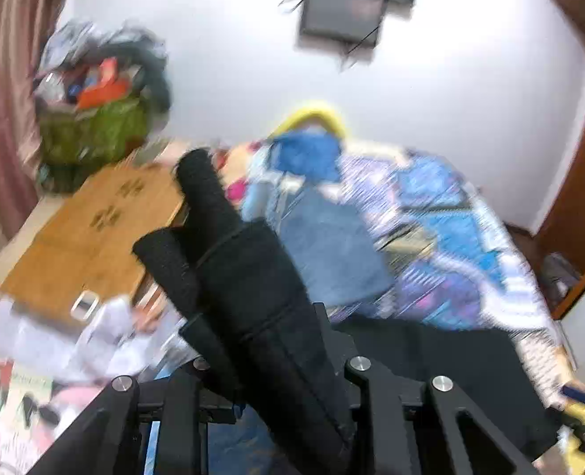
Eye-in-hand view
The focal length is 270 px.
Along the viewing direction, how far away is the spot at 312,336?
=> Approximately 2.7 in.
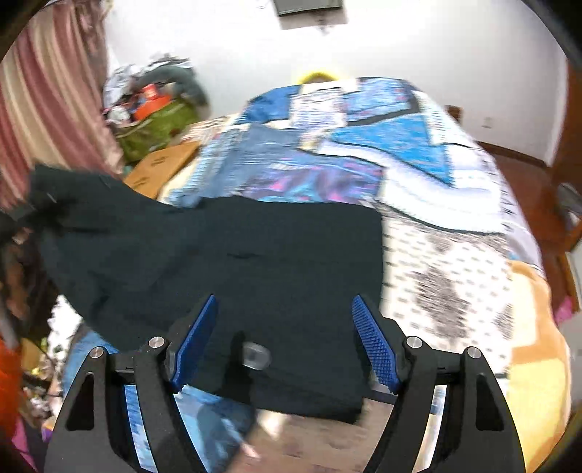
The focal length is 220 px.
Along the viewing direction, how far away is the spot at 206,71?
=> Approximately 48.9 in.
